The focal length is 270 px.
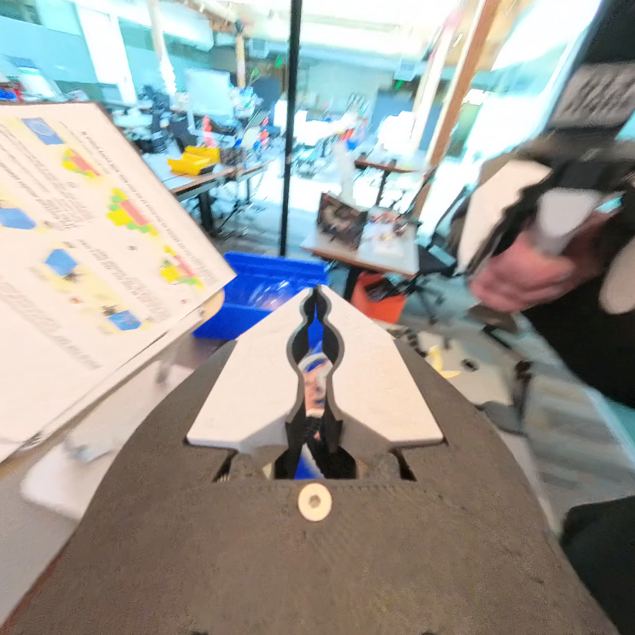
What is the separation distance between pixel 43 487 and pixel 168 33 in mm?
7640

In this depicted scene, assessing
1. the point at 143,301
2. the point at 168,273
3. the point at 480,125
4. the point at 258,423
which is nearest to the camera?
the point at 258,423

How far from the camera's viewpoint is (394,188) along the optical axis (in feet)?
10.430

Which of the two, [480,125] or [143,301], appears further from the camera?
[480,125]

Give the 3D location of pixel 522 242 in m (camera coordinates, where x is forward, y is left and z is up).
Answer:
(0.200, -0.154, 0.056)

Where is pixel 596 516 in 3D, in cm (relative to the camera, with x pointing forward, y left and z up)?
(35.6, -37.3, -26.6)

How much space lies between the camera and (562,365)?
216.4 cm

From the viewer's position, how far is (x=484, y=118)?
15.630ft

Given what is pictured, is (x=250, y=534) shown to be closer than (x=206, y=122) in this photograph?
Yes

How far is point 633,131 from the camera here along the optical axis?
2.097 meters

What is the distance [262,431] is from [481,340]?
2.587m

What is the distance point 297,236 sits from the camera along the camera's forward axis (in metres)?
3.478

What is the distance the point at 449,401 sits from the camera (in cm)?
7.3

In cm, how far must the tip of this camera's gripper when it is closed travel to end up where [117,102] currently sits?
727.5

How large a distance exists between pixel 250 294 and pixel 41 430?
0.475 metres

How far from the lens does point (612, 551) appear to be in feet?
0.996

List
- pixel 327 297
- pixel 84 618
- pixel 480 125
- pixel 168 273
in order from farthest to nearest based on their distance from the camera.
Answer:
pixel 480 125 > pixel 168 273 > pixel 327 297 > pixel 84 618

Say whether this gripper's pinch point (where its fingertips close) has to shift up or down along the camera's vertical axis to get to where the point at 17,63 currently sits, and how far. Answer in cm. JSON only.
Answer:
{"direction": "up", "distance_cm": 314.8}

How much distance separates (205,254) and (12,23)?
688.4 cm

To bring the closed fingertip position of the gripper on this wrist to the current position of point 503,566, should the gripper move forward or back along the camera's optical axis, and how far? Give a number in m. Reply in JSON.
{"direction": "back", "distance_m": 0.110}

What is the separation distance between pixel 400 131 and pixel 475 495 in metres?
5.683

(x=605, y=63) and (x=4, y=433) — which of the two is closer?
(x=605, y=63)

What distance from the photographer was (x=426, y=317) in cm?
242.9

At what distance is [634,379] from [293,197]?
498.8cm

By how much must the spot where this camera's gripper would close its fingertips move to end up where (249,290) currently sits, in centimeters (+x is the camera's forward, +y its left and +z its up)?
(52.9, 17.3, 5.3)

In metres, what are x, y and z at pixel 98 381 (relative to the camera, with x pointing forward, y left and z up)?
(0.254, 0.209, -0.061)

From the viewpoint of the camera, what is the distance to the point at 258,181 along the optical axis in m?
3.951
